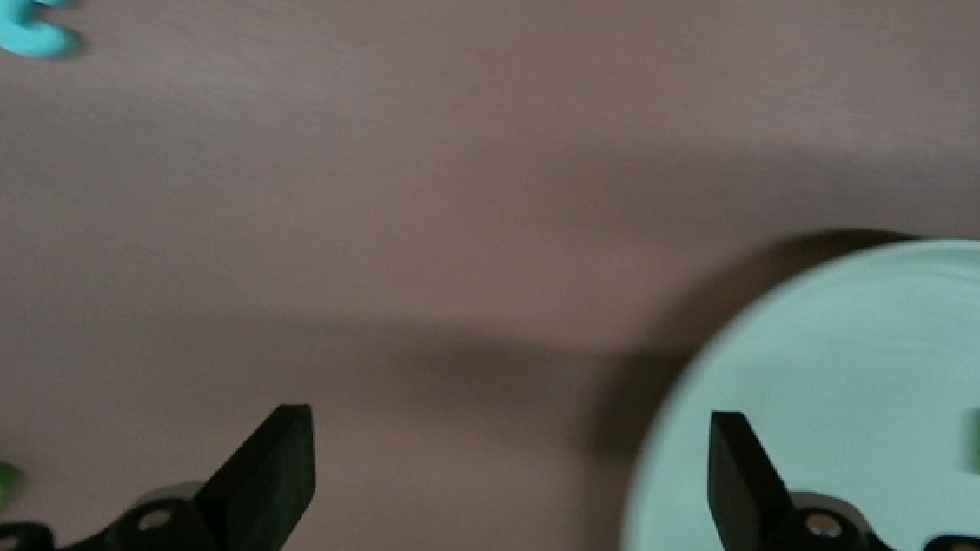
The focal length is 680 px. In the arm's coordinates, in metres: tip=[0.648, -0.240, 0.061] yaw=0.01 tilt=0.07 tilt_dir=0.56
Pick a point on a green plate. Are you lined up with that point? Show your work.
Green plate: at (867, 371)
Going straight down, the gripper lands at: (512, 361)
Offset right in the picture ~ 0.123 m
Offset up in the picture ~ -0.006 m
Picture right, in the arm's axes = (cos(yaw), sin(yaw)) = (cos(0.01), sin(0.01)) = (1.000, 0.010)
Picture up, in the arm's axes = (-sin(yaw), cos(yaw)) = (-0.010, 1.000)
Move = offset right * picture right + offset up * picture up = 0.123 * (1.000, 0.010) + (-0.006) * (-0.010, 1.000) = (0.123, -0.005) m
Goal = tip + move = (0.648, -0.240) + (0.123, -0.005) = (0.771, -0.245) m
Length of the move = sqrt(0.123**2 + (-0.005)**2) = 0.123 m
Lined up (within 0.02 m)? 0.123 >= 0.02, so no
